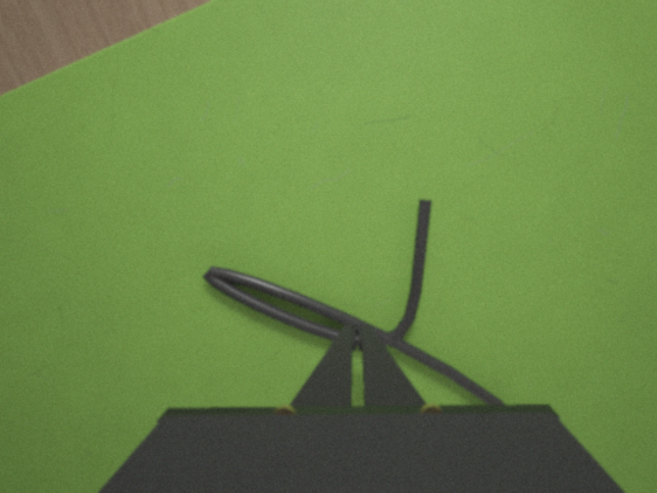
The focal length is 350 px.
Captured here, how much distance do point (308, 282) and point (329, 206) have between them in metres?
0.041

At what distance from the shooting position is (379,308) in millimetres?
182

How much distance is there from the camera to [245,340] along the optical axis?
19.1 centimetres

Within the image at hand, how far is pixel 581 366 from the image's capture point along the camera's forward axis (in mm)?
177

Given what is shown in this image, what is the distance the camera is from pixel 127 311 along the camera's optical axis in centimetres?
19.4

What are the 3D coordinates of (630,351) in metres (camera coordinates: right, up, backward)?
(0.158, -0.055, -0.173)

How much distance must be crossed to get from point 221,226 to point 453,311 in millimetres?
127

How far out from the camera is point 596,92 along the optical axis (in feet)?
0.512

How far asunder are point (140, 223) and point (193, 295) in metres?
0.044

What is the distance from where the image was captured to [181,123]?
0.176 meters

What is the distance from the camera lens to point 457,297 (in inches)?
6.97

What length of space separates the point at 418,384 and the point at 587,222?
0.391 feet

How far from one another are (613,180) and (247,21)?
0.190 m

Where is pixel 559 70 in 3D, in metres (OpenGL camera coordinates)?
(0.107, 0.081, -0.156)

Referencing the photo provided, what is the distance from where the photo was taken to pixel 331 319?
18.5 centimetres

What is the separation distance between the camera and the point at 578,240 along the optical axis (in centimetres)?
16.7

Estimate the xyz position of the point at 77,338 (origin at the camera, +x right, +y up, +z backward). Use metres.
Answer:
(-0.133, -0.050, -0.199)
